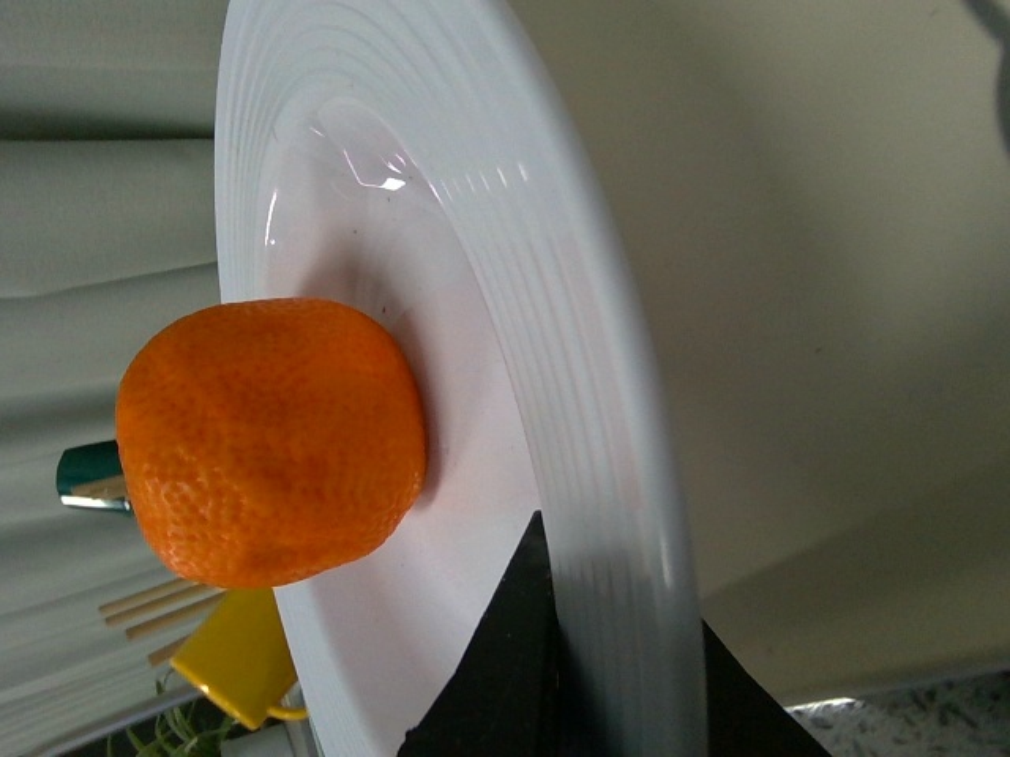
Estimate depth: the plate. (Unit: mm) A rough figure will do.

Maybe 134 millimeters.

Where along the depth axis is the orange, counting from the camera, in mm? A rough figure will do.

It's 121 millimeters away.

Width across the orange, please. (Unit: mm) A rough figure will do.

The orange: about 62 millimeters.

